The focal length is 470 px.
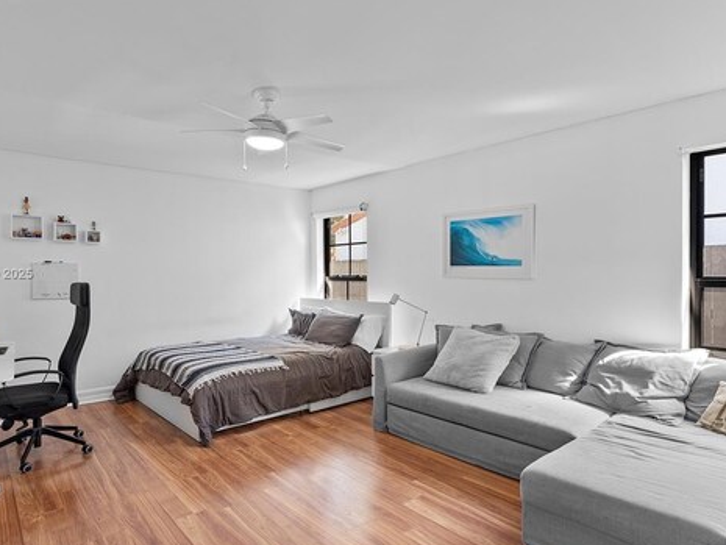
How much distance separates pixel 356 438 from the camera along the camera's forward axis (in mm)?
3722

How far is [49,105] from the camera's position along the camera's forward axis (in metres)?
3.05

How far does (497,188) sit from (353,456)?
8.75 feet

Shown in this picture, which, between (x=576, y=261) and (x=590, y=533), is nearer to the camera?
(x=590, y=533)

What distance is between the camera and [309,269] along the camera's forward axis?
6.47m

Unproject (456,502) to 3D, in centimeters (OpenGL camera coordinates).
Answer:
(53, -133, -274)

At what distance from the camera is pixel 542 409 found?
310cm

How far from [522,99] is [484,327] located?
75.3 inches

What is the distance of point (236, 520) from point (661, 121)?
12.4 ft

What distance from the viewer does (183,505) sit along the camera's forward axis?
8.62 ft

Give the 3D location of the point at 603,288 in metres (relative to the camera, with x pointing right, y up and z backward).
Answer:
(1.84, -0.12, -3.74)

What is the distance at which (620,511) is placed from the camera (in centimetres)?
198

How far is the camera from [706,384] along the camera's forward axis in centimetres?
293

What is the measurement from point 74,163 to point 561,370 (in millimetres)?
4788

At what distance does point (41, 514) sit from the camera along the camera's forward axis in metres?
2.47

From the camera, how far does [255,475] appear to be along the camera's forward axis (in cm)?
303

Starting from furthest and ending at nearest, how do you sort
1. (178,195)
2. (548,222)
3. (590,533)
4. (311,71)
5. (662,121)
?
(178,195) > (548,222) > (662,121) > (311,71) > (590,533)

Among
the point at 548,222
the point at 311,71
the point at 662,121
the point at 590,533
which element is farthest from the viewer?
the point at 548,222

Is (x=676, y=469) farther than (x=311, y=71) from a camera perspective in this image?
No

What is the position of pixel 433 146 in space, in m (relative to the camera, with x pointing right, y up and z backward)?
(0.64, 1.16, -4.37)

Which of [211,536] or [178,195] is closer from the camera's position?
[211,536]

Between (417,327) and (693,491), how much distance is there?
3.14m

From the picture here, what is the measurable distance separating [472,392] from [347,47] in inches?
97.3
